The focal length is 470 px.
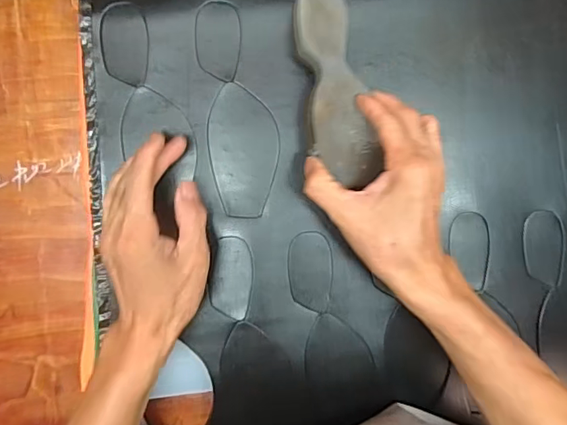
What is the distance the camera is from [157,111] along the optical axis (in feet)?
1.374

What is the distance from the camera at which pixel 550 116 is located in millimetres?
442

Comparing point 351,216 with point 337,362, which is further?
point 337,362

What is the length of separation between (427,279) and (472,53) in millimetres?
226

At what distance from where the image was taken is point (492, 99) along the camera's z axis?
1.412 feet

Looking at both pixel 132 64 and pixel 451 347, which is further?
pixel 132 64

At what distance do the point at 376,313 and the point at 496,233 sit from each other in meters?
0.138

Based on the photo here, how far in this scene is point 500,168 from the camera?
443 millimetres

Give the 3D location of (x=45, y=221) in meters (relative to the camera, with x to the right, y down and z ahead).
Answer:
(-0.227, 0.004, 0.478)

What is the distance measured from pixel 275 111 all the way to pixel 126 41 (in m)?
0.144

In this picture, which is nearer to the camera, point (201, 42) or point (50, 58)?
point (201, 42)

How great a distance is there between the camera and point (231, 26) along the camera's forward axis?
16.25 inches

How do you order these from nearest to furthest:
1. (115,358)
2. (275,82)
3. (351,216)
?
(351,216) < (115,358) < (275,82)

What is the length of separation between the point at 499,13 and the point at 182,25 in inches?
11.86

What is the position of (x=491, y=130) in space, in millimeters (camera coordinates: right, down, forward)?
(203, -80, 437)

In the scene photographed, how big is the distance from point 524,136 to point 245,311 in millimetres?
315

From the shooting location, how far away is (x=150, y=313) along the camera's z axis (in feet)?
1.251

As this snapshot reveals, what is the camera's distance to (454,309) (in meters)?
0.353

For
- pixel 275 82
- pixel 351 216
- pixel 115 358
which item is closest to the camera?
pixel 351 216

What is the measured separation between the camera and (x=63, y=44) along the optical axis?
457mm

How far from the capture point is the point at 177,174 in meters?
0.428

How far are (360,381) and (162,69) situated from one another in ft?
1.102

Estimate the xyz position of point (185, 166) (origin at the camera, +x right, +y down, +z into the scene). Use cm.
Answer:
(-8.7, -4.4, 42.9)
